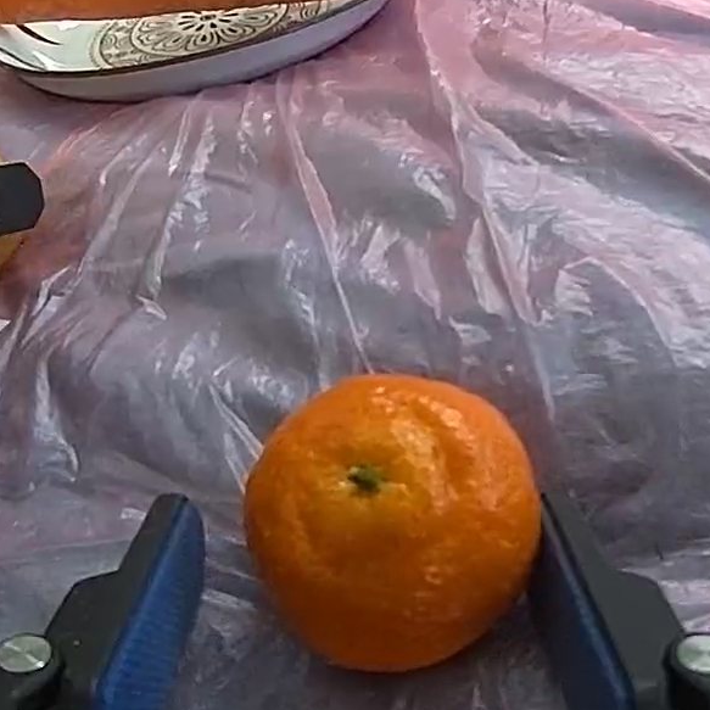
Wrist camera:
Prompt: Give your best guess for how wide the orange near x=387, y=506 is. Measure in cm.
Response: 4.1

